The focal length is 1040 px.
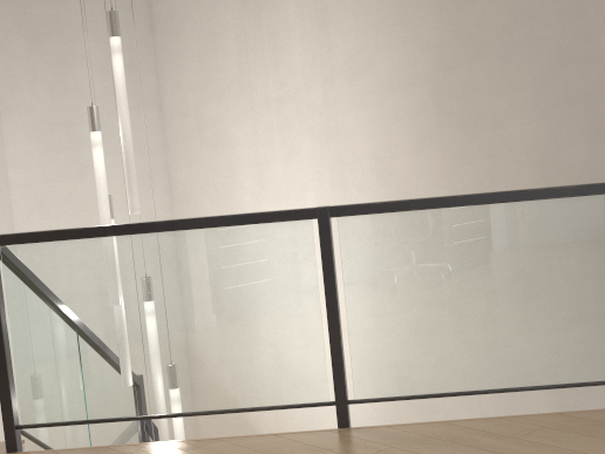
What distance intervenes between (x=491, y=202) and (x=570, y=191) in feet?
1.13

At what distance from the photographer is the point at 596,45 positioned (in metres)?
4.75

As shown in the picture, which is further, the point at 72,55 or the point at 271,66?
the point at 72,55

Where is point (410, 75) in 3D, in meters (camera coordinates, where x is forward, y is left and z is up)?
(5.79, -0.61, 0.85)

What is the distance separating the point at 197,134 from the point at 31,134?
1.14m

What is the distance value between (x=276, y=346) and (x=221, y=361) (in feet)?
0.86

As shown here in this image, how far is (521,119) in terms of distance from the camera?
5.18m

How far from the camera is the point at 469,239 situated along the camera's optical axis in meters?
4.55

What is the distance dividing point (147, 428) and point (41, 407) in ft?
6.11

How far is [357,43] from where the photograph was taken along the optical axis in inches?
241

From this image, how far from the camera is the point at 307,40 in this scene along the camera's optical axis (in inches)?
256

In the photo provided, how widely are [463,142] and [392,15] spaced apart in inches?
34.8

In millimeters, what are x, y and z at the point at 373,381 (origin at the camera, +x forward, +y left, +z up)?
(4676, -320, -696)

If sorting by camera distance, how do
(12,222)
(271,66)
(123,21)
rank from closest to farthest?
(271,66) → (12,222) → (123,21)

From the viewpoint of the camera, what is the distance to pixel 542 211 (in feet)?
14.7

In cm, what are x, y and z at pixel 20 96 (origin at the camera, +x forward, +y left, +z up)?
(744, 194, 90)

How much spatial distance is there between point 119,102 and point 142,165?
2.20 meters

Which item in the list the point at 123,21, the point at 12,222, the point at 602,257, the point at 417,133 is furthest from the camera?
the point at 123,21

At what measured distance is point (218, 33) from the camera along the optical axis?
24.0 feet

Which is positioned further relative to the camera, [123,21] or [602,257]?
[123,21]

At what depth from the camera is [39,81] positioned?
7514 millimetres

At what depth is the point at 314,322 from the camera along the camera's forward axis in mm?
4687

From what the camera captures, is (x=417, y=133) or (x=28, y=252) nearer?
(x=28, y=252)
